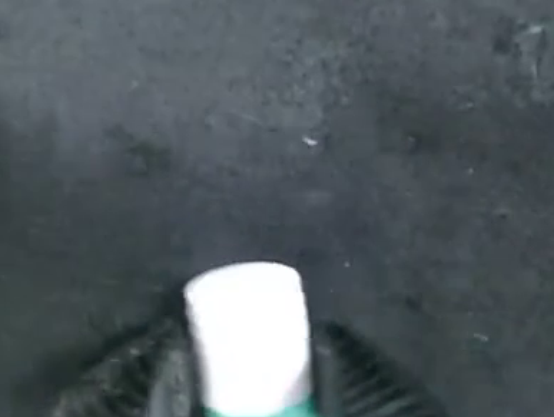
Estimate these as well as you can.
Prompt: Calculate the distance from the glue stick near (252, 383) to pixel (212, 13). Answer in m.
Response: 0.066 meters

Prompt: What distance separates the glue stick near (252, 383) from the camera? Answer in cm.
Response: 11.5 centimeters

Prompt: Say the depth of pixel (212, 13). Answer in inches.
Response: 4.5 inches

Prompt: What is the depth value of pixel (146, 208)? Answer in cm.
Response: 12.3 centimeters

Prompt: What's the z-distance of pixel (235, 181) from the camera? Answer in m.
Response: 0.123 meters

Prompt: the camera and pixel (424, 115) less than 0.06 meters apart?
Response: no

